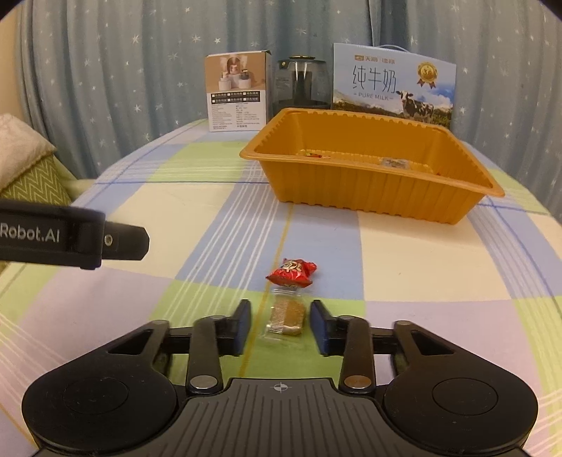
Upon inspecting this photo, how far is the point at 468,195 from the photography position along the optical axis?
209 mm

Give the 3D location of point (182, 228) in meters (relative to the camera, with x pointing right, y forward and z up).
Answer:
(-0.100, 0.255, 0.016)

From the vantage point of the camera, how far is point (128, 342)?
7.1 cm

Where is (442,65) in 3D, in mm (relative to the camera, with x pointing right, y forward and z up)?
(338, 378, 373)

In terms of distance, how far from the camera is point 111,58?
2.097 ft

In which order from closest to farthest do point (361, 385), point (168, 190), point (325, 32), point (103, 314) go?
point (361, 385)
point (103, 314)
point (168, 190)
point (325, 32)

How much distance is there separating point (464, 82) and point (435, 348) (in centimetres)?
81.7

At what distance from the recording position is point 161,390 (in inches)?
1.99

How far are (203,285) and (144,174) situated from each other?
27.7cm

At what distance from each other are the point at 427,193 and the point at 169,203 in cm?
28.7

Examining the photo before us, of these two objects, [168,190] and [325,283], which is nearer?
[325,283]

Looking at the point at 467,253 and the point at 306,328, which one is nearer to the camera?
the point at 306,328

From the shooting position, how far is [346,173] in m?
0.230

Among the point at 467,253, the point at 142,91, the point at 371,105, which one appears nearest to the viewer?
the point at 467,253

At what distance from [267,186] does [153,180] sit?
17.7cm

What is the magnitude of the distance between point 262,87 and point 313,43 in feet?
1.009

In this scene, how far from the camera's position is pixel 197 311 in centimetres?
17.5

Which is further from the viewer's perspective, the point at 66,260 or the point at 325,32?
the point at 325,32

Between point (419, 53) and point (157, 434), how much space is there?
2.657 ft

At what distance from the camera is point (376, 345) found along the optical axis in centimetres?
8.4

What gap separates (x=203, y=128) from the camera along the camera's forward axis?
0.585 metres

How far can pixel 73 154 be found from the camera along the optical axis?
34.99 inches

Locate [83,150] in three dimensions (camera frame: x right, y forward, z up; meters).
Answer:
(-0.908, 0.895, 0.428)
